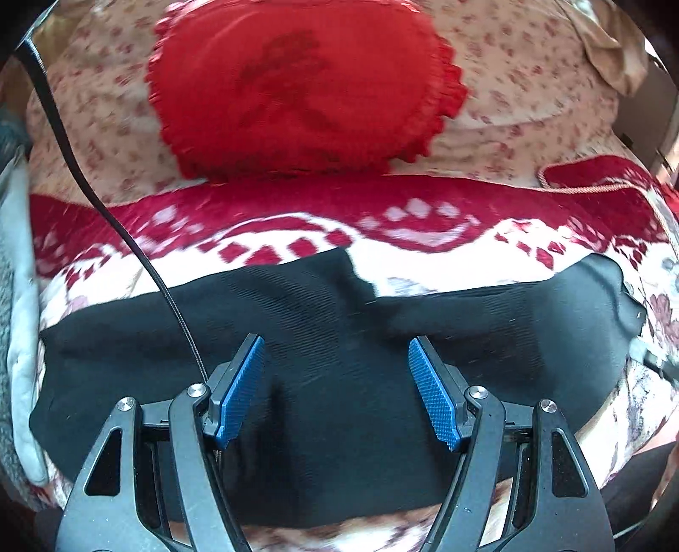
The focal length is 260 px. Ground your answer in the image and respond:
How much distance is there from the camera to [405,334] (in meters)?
0.127

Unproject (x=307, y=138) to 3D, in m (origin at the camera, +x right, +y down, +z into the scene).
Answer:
(-0.033, -0.158, 0.263)

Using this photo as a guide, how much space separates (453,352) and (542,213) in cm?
27.8

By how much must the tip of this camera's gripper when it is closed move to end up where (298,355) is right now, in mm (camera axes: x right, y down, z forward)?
(-20, 6, 2)

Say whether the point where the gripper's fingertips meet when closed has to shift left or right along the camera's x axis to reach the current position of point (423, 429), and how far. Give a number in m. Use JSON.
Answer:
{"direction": "right", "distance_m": 0.040}

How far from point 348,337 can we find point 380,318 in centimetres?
2.0

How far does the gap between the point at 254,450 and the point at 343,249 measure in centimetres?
12.5

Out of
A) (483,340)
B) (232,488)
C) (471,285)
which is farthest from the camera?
(471,285)

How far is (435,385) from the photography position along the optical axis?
8.1cm

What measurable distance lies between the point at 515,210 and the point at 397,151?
17.2 cm

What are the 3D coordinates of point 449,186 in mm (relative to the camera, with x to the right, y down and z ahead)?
(130, -106, 268)

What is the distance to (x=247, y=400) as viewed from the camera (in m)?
0.088

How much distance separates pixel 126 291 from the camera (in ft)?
0.558

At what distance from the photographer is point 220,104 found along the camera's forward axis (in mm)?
221

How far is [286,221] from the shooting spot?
8.71 inches

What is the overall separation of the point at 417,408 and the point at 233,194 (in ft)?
0.850

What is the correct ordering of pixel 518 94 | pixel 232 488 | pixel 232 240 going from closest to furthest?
pixel 232 488, pixel 232 240, pixel 518 94

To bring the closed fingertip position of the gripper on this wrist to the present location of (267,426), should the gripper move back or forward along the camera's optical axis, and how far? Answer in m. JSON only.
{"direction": "back", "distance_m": 0.023}

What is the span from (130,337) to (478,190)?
36.6 centimetres

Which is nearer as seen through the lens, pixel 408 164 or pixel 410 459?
pixel 410 459

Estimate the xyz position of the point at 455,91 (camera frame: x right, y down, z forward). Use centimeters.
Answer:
(16.6, -25.9, 26.5)

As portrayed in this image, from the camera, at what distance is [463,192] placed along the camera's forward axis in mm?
262

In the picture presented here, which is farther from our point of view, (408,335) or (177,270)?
(177,270)

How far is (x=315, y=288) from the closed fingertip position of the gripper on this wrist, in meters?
0.037

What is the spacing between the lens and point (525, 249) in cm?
21.0

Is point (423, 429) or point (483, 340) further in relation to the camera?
point (483, 340)

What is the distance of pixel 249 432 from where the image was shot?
10.5 centimetres
